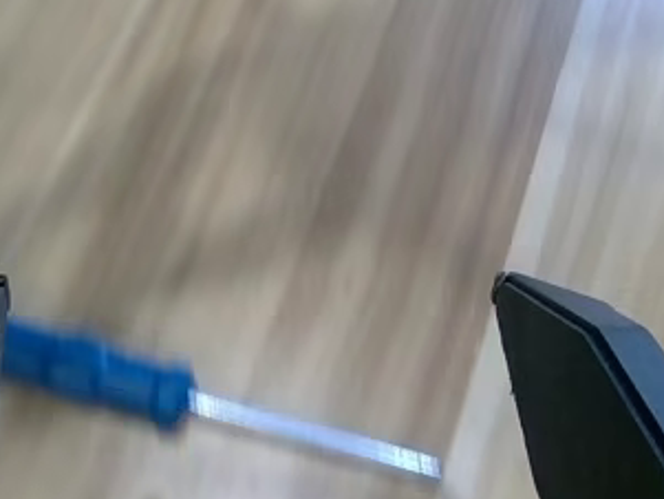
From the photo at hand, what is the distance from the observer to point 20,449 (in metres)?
0.228

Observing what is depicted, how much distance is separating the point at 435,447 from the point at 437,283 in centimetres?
4.7

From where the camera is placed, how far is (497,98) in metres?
0.283

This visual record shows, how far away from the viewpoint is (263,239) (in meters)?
0.260

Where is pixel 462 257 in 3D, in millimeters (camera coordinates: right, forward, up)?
(37, 259, -3)

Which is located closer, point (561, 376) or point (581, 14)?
point (561, 376)

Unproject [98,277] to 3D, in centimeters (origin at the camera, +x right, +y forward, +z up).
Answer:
(-6.9, 25.2, -0.8)

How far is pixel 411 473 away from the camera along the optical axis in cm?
23.2

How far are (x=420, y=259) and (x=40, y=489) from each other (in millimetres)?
124

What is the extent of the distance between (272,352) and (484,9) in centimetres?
13.6

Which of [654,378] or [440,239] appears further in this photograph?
[440,239]

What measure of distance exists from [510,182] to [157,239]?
4.21 inches

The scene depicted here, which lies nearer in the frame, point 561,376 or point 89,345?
point 561,376

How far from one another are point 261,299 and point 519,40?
0.397 feet

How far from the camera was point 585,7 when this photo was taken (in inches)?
11.69

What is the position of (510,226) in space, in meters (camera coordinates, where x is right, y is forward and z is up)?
(0.052, 0.264, 0.006)

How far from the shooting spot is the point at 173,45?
29.0 centimetres

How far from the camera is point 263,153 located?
0.895ft

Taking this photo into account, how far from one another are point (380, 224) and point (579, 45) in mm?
90

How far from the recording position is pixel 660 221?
0.266 metres

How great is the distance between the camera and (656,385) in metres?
0.097
